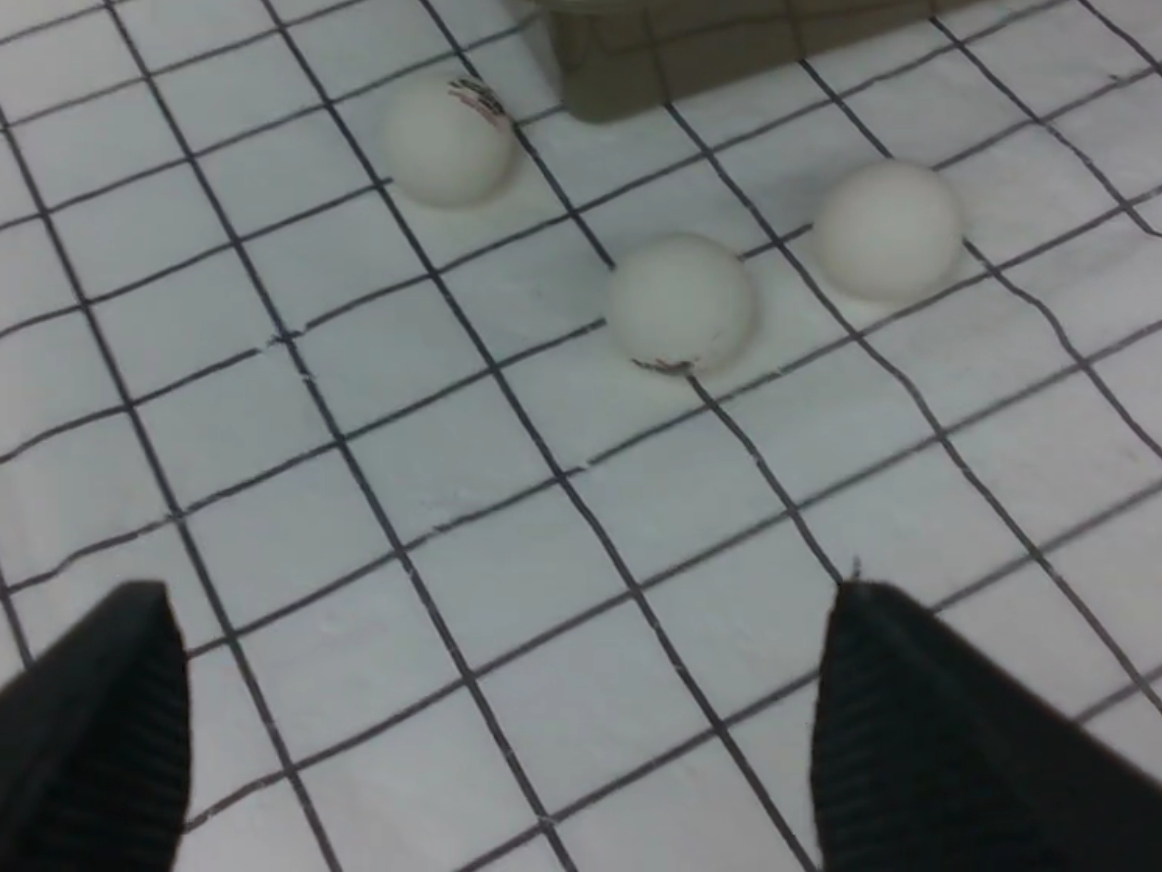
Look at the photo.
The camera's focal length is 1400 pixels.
Q: How broad is the table tennis ball?
A: Approximately 40 millimeters.
Q: If I'm looking through this camera, how far away is the box?
A: Approximately 428 millimeters.
Q: Between the table tennis ball at pixel (449, 142) and the box at pixel (796, 8), how far is it?
A: Approximately 115 millimeters.
